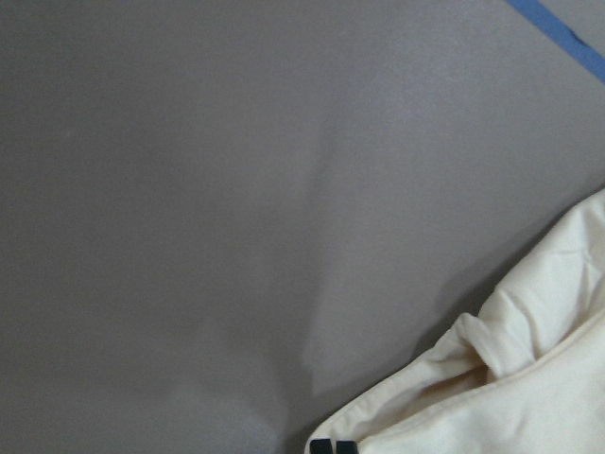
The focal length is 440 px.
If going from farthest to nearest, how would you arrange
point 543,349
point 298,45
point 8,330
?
point 543,349 > point 298,45 > point 8,330

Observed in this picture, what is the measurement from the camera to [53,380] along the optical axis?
0.146 meters

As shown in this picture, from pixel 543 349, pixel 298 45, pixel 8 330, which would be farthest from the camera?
pixel 543 349

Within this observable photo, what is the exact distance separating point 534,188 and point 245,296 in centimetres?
13.6

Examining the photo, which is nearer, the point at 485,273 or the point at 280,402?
the point at 280,402

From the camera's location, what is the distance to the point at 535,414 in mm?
187

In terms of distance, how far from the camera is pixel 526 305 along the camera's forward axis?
0.608ft

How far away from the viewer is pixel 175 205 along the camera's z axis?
15.4 centimetres

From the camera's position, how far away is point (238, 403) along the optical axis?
164mm

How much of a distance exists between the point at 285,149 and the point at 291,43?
0.129ft

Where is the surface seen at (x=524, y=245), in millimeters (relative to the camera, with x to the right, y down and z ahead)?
(100, 7, 199)

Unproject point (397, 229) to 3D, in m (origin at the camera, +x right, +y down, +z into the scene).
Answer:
(0.039, 0.000, 0.180)

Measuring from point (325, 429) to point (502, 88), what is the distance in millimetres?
159

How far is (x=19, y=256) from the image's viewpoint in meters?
0.141

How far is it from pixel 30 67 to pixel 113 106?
2.7 centimetres

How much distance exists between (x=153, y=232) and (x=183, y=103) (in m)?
0.046

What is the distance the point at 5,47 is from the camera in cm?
13.6

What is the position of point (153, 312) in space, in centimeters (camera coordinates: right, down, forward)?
(-5.2, 2.9, 15.4)

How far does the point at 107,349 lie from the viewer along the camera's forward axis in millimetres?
150

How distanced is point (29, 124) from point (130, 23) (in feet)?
0.153

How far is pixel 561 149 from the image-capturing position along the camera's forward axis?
0.199 meters

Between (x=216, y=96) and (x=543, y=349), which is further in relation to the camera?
(x=543, y=349)

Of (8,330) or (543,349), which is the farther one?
(543,349)
